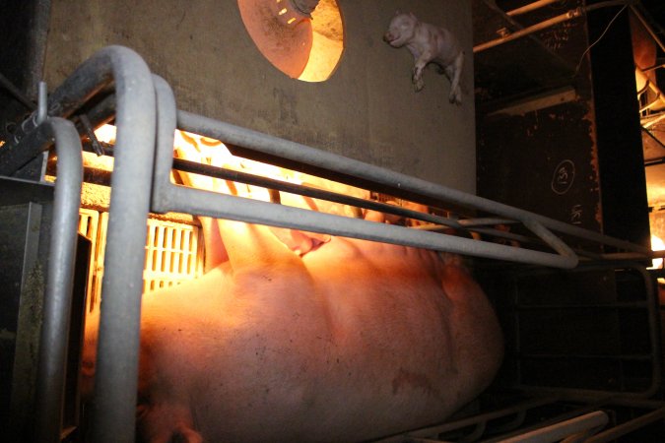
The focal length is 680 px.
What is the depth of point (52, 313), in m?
1.062
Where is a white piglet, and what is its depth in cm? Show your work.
Position in the image: (428, 49)
Endpoints: (394, 16), (461, 91)
Size in the image = √((461 - 394)² + (91 - 16)²) = 101 px
Physical size ≈ 29.8 cm
Distance from the camera = focal length × physical size / size in the image = 680 × 29.8 / 101 = 200.6 cm
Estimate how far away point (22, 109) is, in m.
1.286
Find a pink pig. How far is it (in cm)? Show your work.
Position in the image: (311, 342)
Endpoints: (84, 359), (498, 327)
Size in the image = √((498 - 84)² + (359 - 327)²) = 415 px
Physical size ≈ 109.2 cm
Distance from the camera = focal length × physical size / size in the image = 680 × 109.2 / 415 = 178.9 cm
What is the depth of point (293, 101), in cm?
168.0
